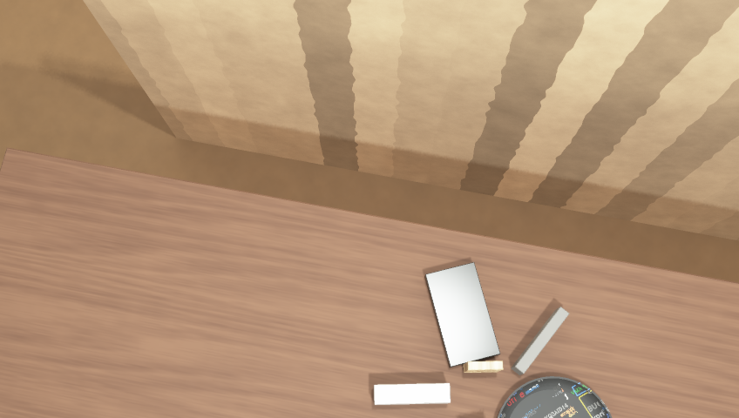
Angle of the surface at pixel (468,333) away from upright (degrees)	90 degrees
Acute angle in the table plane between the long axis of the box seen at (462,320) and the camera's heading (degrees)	13 degrees
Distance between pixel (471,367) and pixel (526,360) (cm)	7.5 centimetres
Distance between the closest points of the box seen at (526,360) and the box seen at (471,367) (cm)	1.8 centimetres
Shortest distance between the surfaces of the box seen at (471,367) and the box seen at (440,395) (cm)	2.6 centimetres
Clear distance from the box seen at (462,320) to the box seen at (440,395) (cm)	2.1 centimetres
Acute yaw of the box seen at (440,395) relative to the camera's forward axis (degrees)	90 degrees
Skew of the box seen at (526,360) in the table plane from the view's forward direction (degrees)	40 degrees
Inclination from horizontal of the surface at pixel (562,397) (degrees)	0 degrees
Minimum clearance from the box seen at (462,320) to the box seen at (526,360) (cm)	2.2 centimetres
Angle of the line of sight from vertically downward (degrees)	14 degrees
